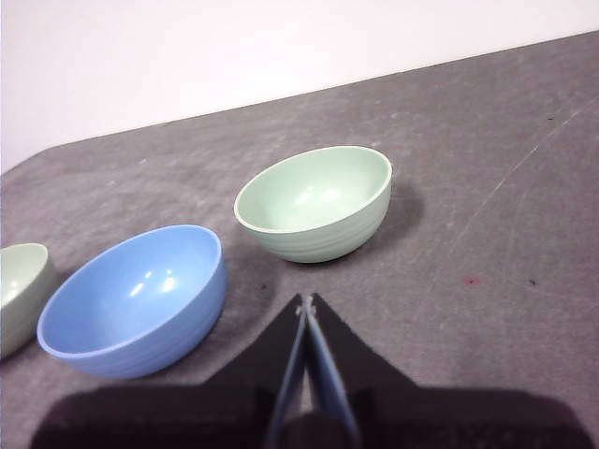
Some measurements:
1. Relative to the top bowl at (319,203), is the gripper positioned on the left or the right in this image?
left
2. In the picture, does the path from the top bowl at (319,203) to the blue bowl at (142,303) go down or up?
down
3. Toward which side of the frame must the top bowl at (319,203) be moved to get to the blue bowl at (142,303)? Say left or right.
left
